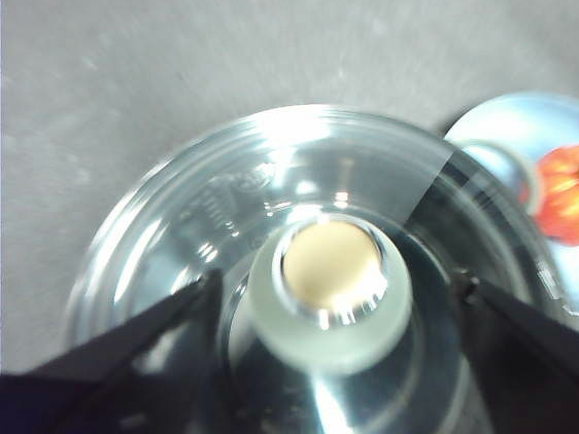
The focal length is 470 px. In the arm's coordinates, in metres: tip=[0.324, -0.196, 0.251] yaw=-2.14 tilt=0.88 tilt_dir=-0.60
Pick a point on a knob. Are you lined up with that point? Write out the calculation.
Knob: pixel (332, 281)
Where the gripper would land, going straight down: (334, 327)
Gap right in the image ≈ -0.001 m
Gap up in the image ≈ 0.016 m
Image right, in the arm's axes = (cos(yaw), sin(yaw)) = (cos(-2.14), sin(-2.14)) = (-0.539, -0.842)
Image up, in the arm's axes = (-sin(yaw), cos(yaw)) = (0.842, -0.539)
Move = gap right · image right + gap up · image up = -0.001 · (-0.539, -0.842) + 0.016 · (0.842, -0.539) = (0.014, -0.008) m
Goal = tip + move = (0.324, -0.196) + (0.014, -0.008) = (0.338, -0.204) m
Length of the move = √(0.014² + (-0.008)²) = 0.016 m
Lined up (within 0.02 m)? 0.016 < 0.02, so yes
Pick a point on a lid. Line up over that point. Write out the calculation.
Lid: pixel (186, 239)
Where the gripper would land, going straight down: (334, 327)
Gap right in the image ≈ -0.085 m
Gap up in the image ≈ 0.070 m
Image right, in the arm's axes = (cos(yaw), sin(yaw)) = (cos(-2.14), sin(-2.14)) = (-0.539, -0.842)
Image up, in the arm's axes = (-sin(yaw), cos(yaw)) = (0.842, -0.539)
Move = gap right · image right + gap up · image up = -0.085 · (-0.539, -0.842) + 0.070 · (0.842, -0.539) = (0.105, 0.034) m
Goal = tip + move = (0.324, -0.196) + (0.105, 0.034) = (0.429, -0.162) m
Length of the move = √(0.105² + 0.034²) = 0.110 m
Lined up before moving (within 0.02 m)? 0.110 ≥ 0.02, so no
